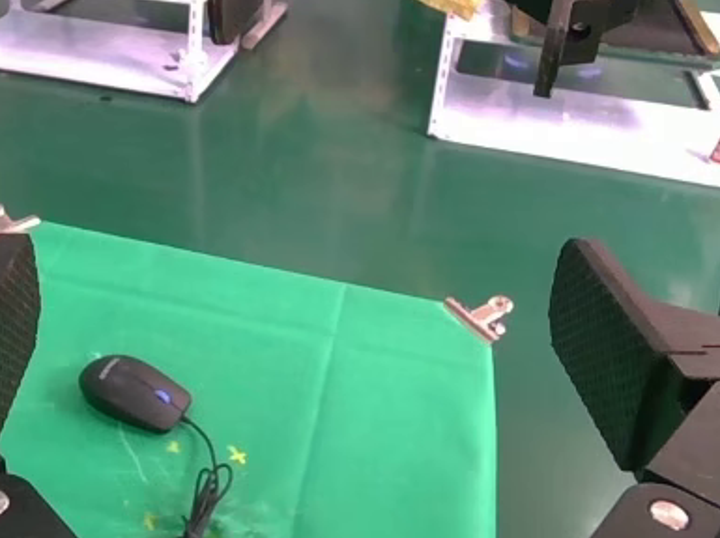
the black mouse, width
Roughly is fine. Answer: ~5 centimeters.
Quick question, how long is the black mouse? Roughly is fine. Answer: ~9 centimeters.
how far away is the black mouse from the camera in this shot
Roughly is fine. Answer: ~69 centimeters.
